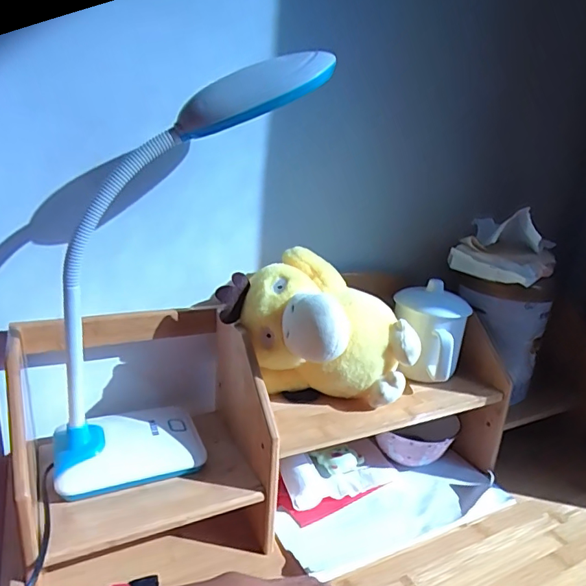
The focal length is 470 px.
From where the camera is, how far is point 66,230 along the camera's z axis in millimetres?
522

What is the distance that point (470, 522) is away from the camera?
55.6 cm

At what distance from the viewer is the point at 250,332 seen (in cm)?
49.9

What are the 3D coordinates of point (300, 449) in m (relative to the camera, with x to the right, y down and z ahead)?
(0.007, 0.156, 0.467)

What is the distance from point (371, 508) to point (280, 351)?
0.233 metres

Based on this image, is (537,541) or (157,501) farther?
(537,541)

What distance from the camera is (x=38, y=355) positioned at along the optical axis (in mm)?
487

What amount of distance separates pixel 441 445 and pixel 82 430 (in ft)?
1.415

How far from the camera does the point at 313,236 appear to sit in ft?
2.492

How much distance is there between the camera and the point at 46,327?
479 millimetres

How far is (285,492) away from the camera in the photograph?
54.4cm

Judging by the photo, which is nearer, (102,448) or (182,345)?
(102,448)

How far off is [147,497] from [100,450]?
6.6cm

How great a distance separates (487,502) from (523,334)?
0.226 meters

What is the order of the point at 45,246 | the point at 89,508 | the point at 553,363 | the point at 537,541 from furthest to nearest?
the point at 553,363 → the point at 537,541 → the point at 45,246 → the point at 89,508

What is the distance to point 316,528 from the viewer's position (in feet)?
1.725

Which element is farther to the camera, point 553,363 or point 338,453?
point 553,363

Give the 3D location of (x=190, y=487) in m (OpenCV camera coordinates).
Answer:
(-0.102, 0.195, 0.467)

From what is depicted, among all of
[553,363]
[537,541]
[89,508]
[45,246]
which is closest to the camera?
[89,508]

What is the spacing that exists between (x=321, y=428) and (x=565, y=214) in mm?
655

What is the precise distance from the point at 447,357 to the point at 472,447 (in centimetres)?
17.8

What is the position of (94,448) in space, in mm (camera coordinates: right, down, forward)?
(-195, 154, 461)

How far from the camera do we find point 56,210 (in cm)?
50.4
